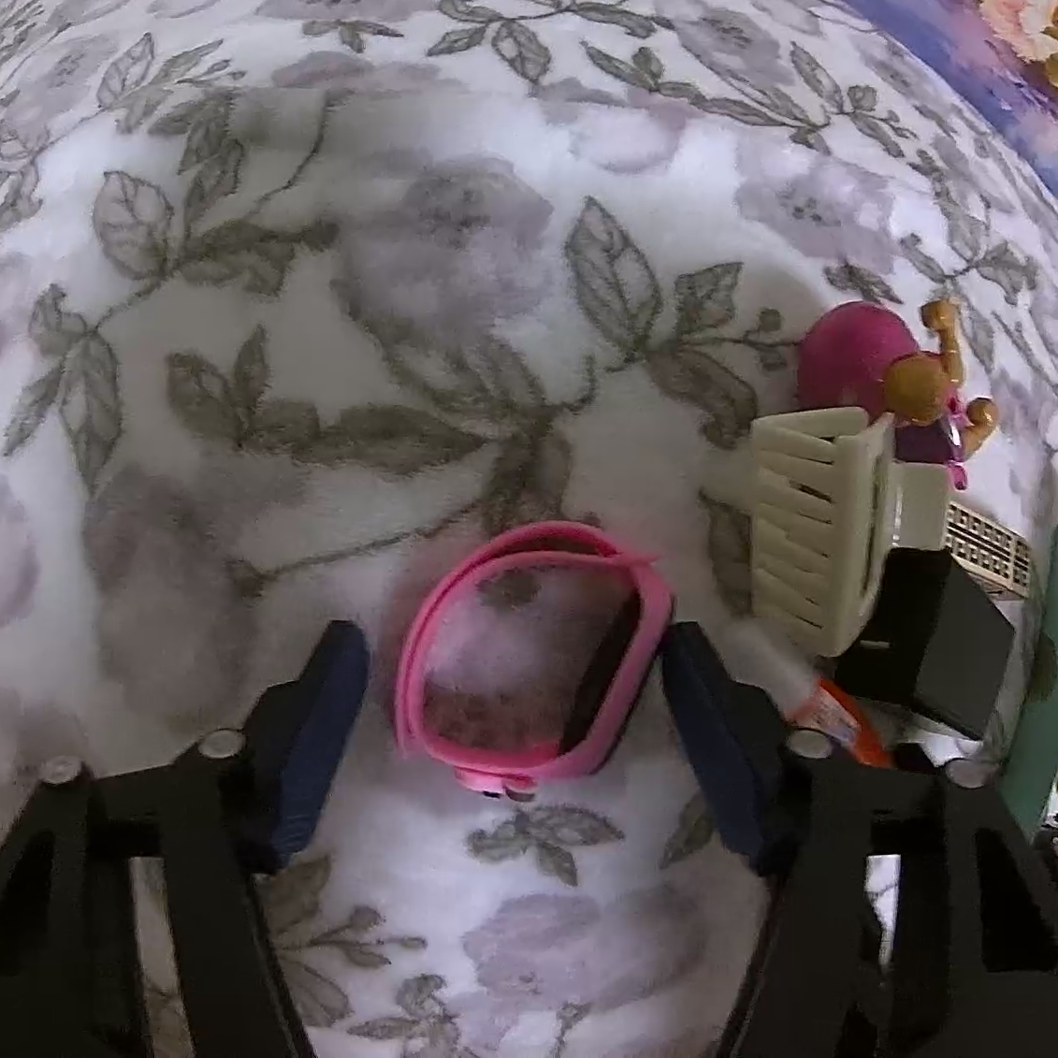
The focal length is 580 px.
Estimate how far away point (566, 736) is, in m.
0.12
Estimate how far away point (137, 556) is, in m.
0.12
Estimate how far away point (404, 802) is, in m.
0.12
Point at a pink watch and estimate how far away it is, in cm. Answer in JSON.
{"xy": [607, 692], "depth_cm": 11.6}
